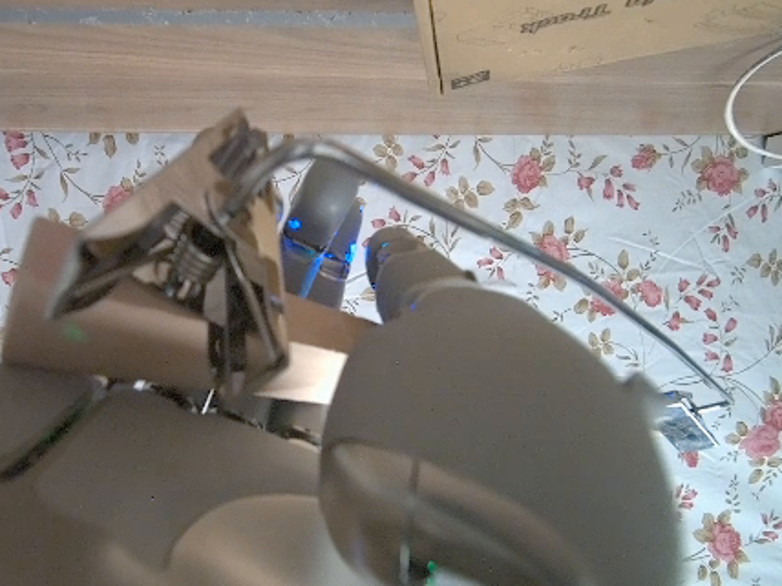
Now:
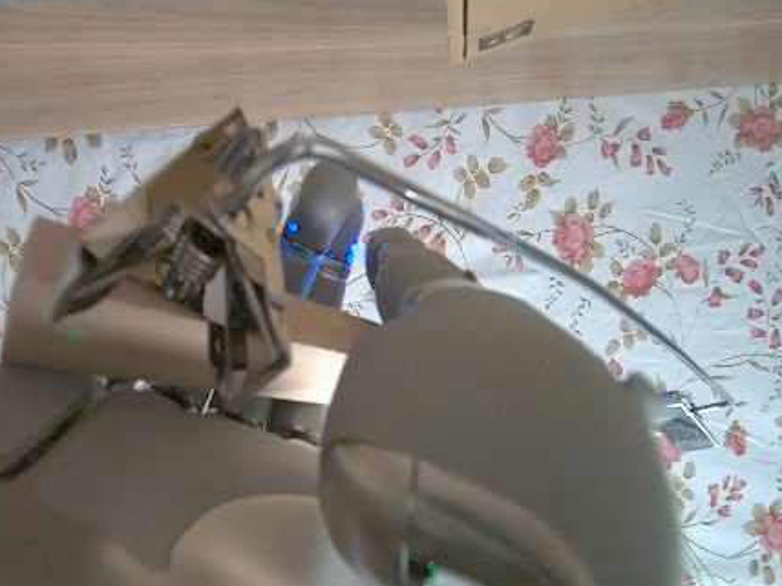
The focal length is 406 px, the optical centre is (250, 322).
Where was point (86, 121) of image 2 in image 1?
[127, 120]
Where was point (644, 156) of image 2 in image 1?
[615, 190]
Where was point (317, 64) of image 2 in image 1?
[331, 88]
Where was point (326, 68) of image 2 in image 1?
[338, 92]
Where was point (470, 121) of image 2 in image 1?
[463, 147]
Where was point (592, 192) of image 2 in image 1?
[568, 218]
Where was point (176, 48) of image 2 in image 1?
[217, 66]
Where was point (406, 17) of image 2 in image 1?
[405, 56]
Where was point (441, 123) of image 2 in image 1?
[437, 147]
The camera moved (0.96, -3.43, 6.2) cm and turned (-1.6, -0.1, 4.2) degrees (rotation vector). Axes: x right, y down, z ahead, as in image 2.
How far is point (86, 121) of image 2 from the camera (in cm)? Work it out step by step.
Same point in image 1: (127, 120)
Lens distortion: small, but non-square pixels can throw off triangulation
Depth by eye ~ 42.9 cm
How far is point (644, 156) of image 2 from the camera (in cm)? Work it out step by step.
Same point in image 1: (615, 190)
Lens distortion: small, but non-square pixels can throw off triangulation
Depth by eye ~ 53.5 cm
